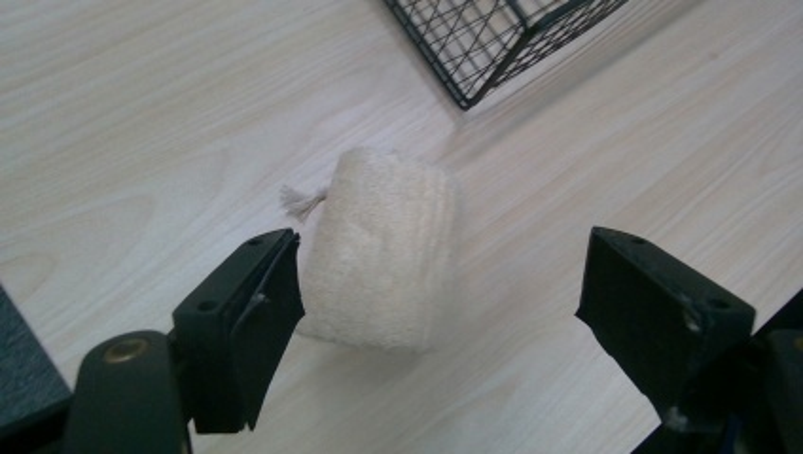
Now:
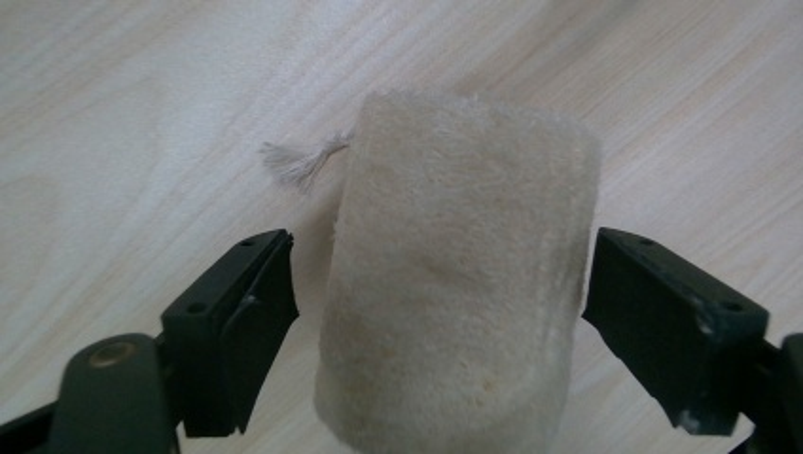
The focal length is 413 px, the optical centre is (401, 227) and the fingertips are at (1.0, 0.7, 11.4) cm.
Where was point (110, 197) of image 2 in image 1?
[183, 213]
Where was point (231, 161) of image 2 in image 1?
[261, 198]
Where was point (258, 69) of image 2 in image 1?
[287, 150]
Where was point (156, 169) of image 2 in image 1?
[215, 198]
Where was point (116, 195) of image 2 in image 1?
[187, 212]
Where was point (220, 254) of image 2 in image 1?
[230, 253]
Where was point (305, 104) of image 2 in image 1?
[310, 171]
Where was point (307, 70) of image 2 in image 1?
[313, 154]
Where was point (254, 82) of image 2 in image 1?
[284, 157]
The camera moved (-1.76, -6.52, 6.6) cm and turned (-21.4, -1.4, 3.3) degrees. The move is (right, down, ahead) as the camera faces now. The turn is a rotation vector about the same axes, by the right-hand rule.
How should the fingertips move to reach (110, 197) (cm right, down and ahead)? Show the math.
Same point in image 1: (183, 213)
Lens distortion: small
Corrected for the turn = (183, 213) rotated by (21.4, 1.4, -3.3) degrees = (174, 64)
Shift in y = 64 − 197 = -133 px
Pixels from centre = 64 − 227 = -163 px
Depth = (focal length × move down − pixels from centre × move ahead) ÷ shift = (413 × (-6.52) − (-163) × 6.6) ÷ (-133) = (-2692.76 − (-1075.8)) ÷ (-133) = -1616.96 ÷ (-133) = 12.2 cm
Right of the camera = (x − centre x) × depth ÷ focal length = (110 − 401) × 12.2 ÷ 413 = -8.6 cm
Down from the camera = (y − centre y) × depth ÷ focal length = (197 − 227) × 12.2 ÷ 413 = -0.9 cm
From the fingertips = (right, down, depth) − fingertips = (-8.6, -0.9, 12.2) − (1.0, 0.7, 11.4) = (-9.6, -1.6, 0.8) cm
Between the fingers? no
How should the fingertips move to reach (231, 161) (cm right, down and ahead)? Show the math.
Same point in image 1: (261, 198)
Lens distortion: small
Corrected for the turn = (261, 198) rotated by (21.4, 1.4, -3.3) degrees = (253, 41)
Shift in y = 41 − 161 = -120 px
Pixels from centre = 41 − 227 = -186 px
Depth = (focal length × move down − pixels from centre × move ahead) ÷ shift = (413 × (-6.52) − (-186) × 6.6) ÷ (-120) = (-2692.76 − (-1227.6)) ÷ (-120) = -1465.16 ÷ (-120) = 12.2 cm
Right of the camera = (x − centre x) × depth ÷ focal length = (231 − 401) × 12.2 ÷ 413 = -5.0 cm
Down from the camera = (y − centre y) × depth ÷ focal length = (161 − 227) × 12.2 ÷ 413 = -1.9 cm
From the fingertips = (right, down, depth) − fingertips = (-5.0, -1.9, 12.2) − (1.0, 0.7, 11.4) = (-6.0, -2.6, 0.8) cm
Between the fingers? no
